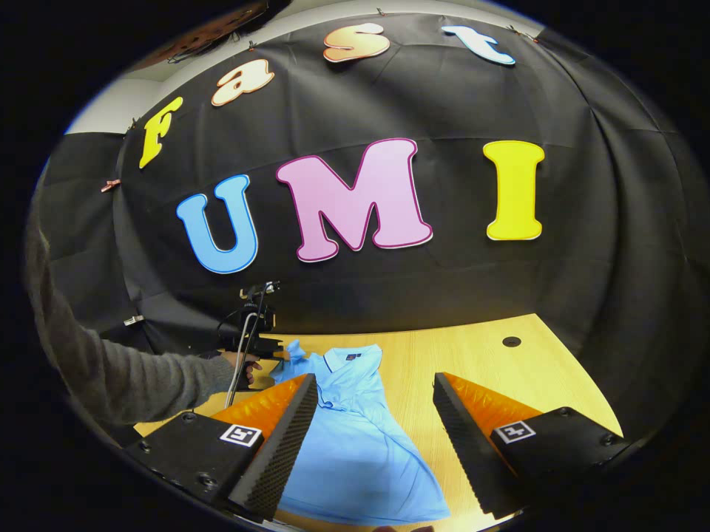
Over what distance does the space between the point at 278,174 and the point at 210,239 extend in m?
0.347

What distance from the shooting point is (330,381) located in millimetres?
568

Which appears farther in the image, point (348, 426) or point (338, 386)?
point (338, 386)

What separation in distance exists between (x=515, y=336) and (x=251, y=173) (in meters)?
0.952

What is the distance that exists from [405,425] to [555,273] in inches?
26.06

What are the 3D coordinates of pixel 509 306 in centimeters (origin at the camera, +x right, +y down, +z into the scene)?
(49.8, 14.5, 63.6)

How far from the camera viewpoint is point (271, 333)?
0.883 meters

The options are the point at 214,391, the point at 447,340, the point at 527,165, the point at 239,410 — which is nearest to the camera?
the point at 239,410

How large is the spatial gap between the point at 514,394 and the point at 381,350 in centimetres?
42.5

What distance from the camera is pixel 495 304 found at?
64.3 cm

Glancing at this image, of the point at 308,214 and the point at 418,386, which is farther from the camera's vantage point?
the point at 308,214

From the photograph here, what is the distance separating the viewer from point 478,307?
0.658m

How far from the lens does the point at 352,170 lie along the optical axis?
0.543 meters

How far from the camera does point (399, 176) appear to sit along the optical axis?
53.1cm

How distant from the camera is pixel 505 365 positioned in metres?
0.472

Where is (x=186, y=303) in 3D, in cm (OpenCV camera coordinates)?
(-69.6, 16.6, 78.3)

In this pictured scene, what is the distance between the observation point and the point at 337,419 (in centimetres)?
42.9

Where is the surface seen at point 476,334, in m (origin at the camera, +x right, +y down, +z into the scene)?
(0.382, 0.245, 0.650)

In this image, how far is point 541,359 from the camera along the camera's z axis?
0.435 metres

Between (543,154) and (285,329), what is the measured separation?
3.511ft

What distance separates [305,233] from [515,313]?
72.7cm

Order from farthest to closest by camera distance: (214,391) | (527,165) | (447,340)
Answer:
(447,340)
(527,165)
(214,391)
